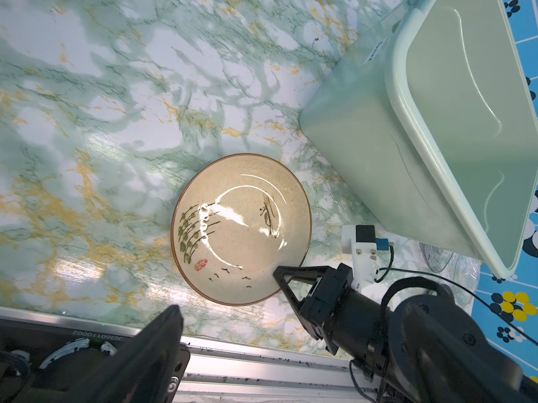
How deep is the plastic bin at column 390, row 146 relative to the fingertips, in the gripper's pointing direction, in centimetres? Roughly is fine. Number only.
18

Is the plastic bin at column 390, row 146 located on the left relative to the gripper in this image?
No

